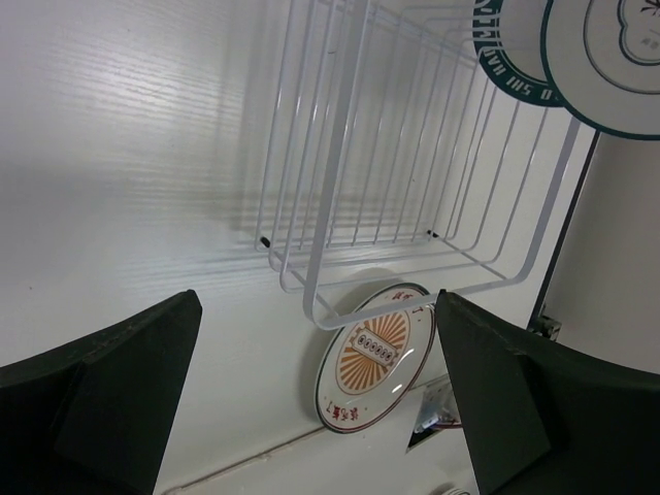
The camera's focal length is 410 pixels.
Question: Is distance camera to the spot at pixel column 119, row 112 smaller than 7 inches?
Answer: No.

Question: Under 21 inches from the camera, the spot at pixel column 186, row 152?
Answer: Yes.

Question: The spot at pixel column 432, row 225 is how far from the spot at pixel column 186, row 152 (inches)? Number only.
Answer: 12

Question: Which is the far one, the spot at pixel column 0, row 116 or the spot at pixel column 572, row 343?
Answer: spot at pixel column 572, row 343

